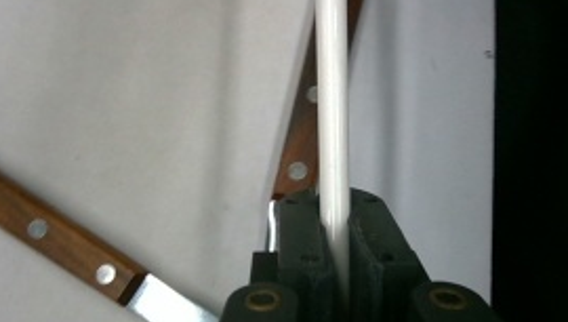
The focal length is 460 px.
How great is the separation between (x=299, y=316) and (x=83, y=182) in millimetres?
117

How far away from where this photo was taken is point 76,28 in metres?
0.18

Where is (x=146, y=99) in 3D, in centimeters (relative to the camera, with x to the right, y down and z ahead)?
(-4.9, -2.2, 16.7)

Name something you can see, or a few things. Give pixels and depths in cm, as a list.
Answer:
- thin pale rod [331,99]: 9.5 cm

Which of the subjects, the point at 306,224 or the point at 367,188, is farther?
the point at 367,188

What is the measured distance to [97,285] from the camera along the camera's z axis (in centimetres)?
14.1

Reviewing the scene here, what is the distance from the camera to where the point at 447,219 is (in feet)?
0.49

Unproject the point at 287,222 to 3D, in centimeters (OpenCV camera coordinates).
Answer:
(0.1, 1.3, 9.3)

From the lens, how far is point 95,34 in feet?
0.57

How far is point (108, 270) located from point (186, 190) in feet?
0.12

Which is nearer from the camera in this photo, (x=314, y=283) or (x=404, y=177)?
(x=314, y=283)

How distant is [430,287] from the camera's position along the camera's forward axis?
0.236 ft

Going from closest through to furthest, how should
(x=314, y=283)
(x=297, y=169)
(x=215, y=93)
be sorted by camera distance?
(x=314, y=283)
(x=297, y=169)
(x=215, y=93)

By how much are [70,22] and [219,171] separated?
8.3 cm

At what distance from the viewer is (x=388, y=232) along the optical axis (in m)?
0.09

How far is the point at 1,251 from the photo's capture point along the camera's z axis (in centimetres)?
15.5

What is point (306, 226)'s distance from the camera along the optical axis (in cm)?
9.2

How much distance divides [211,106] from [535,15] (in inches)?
6.37
